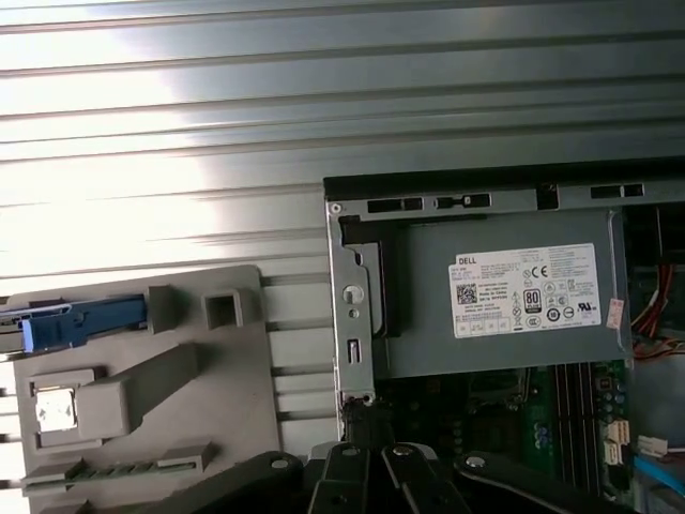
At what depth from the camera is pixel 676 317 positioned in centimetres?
36.1

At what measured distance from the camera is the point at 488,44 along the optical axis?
1.236ft

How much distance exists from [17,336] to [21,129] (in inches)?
9.81

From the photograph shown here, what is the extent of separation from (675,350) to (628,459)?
0.099 metres

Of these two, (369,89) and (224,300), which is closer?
(224,300)

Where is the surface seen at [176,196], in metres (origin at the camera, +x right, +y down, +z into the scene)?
(-0.146, -0.058, 0.371)

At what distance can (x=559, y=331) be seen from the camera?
0.216 meters

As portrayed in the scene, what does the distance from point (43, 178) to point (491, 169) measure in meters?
0.375

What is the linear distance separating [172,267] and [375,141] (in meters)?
0.209

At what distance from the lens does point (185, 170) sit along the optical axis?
371mm

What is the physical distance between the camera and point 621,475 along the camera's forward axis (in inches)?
13.87

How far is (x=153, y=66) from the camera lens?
0.372 m

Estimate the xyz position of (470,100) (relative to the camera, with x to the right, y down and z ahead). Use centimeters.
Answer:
(11.4, -14.5, 37.6)

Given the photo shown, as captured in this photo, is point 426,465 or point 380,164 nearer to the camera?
point 426,465

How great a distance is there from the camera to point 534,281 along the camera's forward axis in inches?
8.51

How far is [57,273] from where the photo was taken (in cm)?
36.7

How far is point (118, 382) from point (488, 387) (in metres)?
0.273

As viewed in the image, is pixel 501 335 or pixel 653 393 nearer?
pixel 501 335

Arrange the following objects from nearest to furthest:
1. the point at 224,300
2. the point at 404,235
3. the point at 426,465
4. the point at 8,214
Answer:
the point at 426,465, the point at 404,235, the point at 224,300, the point at 8,214

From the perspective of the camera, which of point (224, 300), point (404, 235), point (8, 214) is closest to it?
point (404, 235)

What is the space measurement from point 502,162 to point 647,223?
0.168 m

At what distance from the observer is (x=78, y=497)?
0.355m

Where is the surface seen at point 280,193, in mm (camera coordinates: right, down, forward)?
(-54, -61, 372)
